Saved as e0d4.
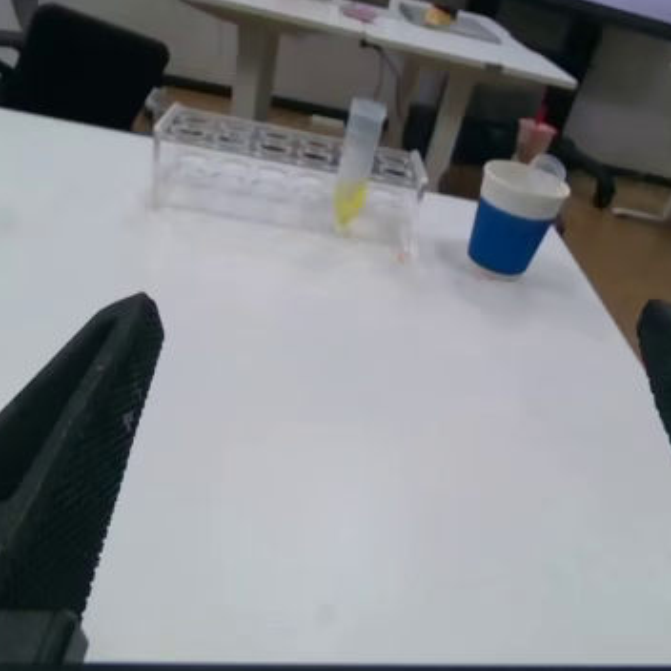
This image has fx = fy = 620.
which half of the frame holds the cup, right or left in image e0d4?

right

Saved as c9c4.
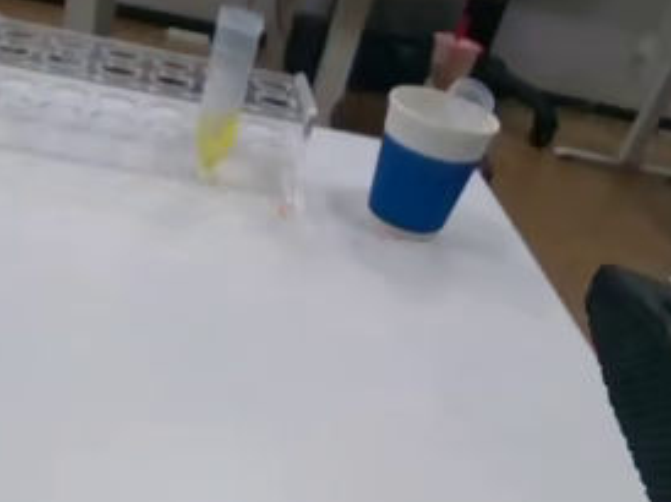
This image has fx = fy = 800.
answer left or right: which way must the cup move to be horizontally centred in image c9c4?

left

